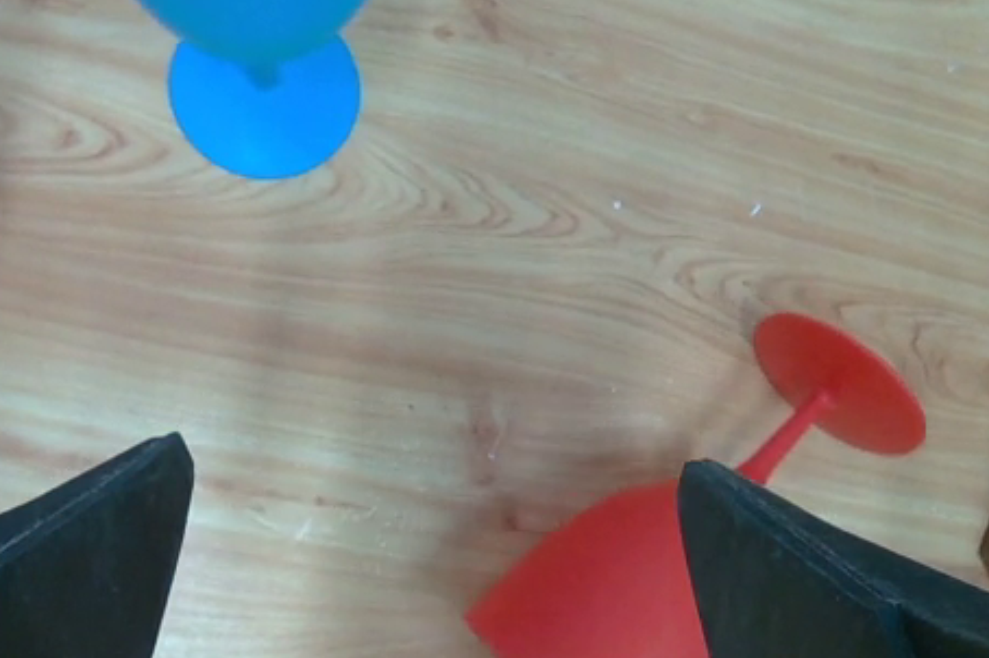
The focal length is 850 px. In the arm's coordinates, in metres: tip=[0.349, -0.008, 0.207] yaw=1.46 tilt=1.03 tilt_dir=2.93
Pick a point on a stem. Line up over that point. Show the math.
Stem: pixel (800, 428)
Spot straight below the gripper: (353, 481)
Offset right in the picture ≈ 0.167 m
Offset up in the picture ≈ 0.024 m
Picture right, in the arm's axes = (cos(yaw), sin(yaw)) = (cos(1.46), sin(1.46)) = (0.111, 0.994)
Picture up, in the arm's axes = (-sin(yaw), cos(yaw)) = (-0.994, 0.111)
Move = offset right × picture right + offset up × picture up = 0.167 × (0.111, 0.994) + 0.024 × (-0.994, 0.111) = (-0.005, 0.169) m
Goal = tip + move = (0.349, -0.008) + (-0.005, 0.169) = (0.344, 0.161) m
Length of the move = √((-0.005)² + 0.169²) = 0.169 m
Already lined up (within 0.02 m)? 0.169 ≥ 0.02, so no
